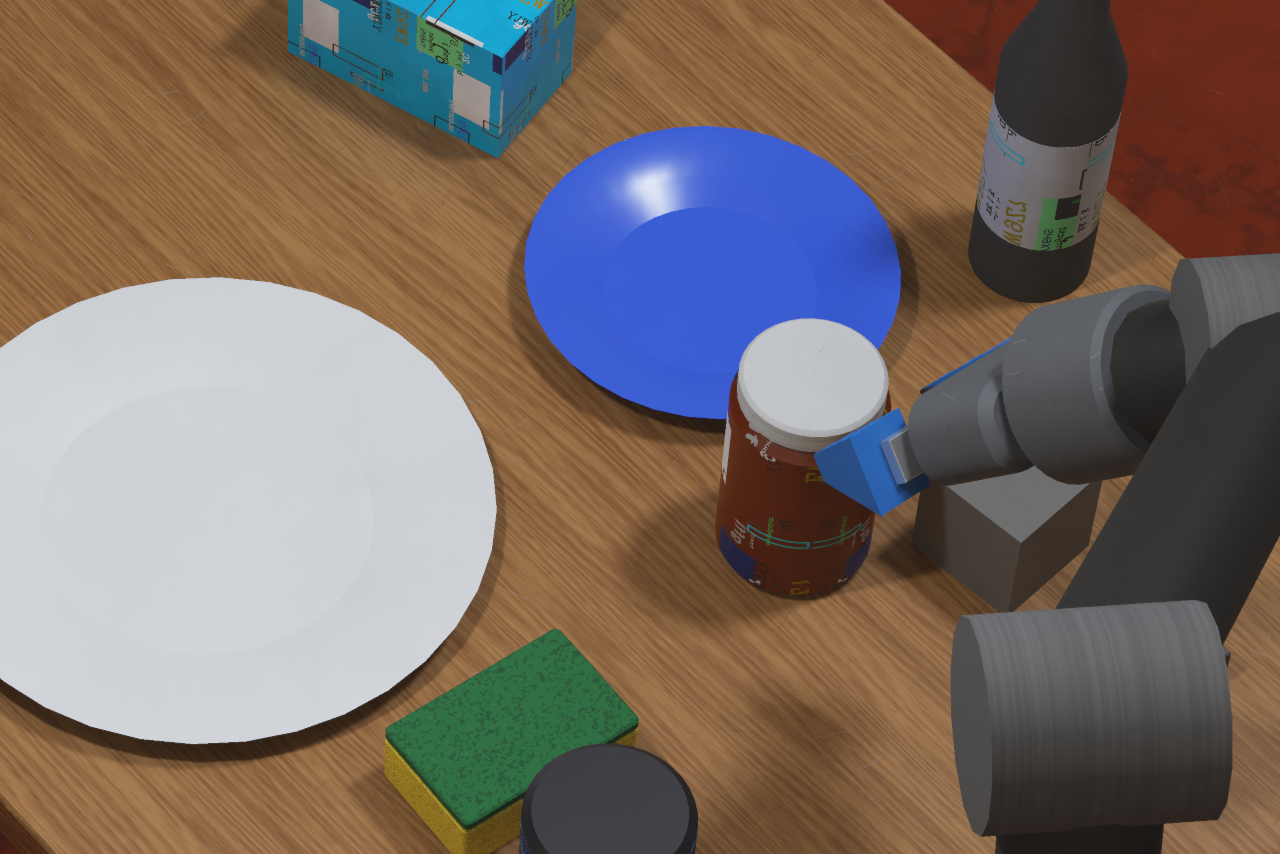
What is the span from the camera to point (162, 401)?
230.0 cm

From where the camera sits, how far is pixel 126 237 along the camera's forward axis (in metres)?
2.364

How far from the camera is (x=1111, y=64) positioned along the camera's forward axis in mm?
2256

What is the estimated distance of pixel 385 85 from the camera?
2415mm

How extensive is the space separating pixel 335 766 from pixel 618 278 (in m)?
0.309

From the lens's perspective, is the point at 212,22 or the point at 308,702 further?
the point at 212,22

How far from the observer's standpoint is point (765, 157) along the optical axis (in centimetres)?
239.6

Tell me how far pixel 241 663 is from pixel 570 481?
0.610ft

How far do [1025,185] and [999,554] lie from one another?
188 millimetres

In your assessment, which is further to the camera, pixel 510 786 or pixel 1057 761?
pixel 510 786

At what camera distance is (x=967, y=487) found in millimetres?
2226

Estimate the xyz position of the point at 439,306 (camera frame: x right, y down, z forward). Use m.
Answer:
(-0.096, -0.058, 2.348)

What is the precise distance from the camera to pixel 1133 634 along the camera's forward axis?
1640 mm

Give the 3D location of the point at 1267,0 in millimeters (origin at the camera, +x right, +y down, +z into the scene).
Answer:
(457, -310, 3575)

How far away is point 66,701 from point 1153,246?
1.926 feet

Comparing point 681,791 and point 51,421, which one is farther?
point 51,421

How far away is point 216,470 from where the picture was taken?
89.65 inches
